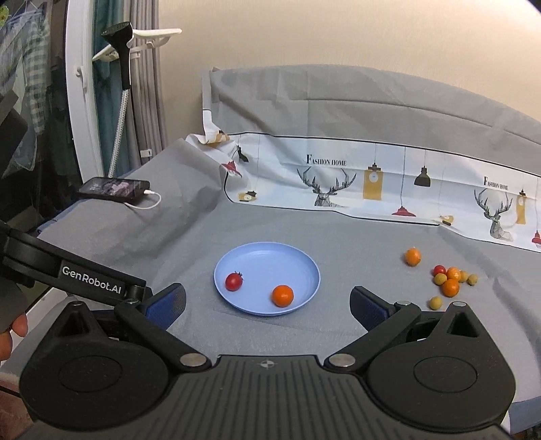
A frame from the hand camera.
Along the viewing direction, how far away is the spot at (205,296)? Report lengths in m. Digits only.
0.435

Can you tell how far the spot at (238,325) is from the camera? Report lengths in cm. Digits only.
38.5

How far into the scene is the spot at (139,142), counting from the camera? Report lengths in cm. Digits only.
91.8

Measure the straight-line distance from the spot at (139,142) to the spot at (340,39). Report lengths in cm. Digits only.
88.5

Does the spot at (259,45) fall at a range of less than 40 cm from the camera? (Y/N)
N.

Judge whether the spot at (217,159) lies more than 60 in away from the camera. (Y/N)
N.

